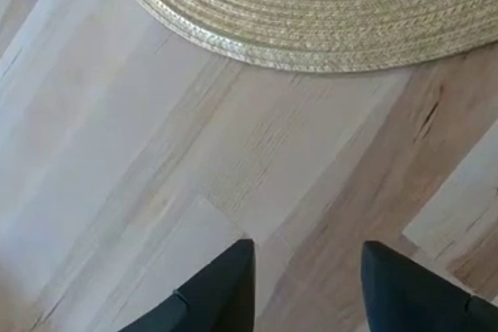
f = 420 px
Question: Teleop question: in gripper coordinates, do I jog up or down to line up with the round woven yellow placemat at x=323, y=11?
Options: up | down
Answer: up

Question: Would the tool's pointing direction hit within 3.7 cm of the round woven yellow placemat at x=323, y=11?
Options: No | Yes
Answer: No

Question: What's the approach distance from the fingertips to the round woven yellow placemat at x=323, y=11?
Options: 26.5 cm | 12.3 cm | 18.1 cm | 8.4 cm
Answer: 12.3 cm

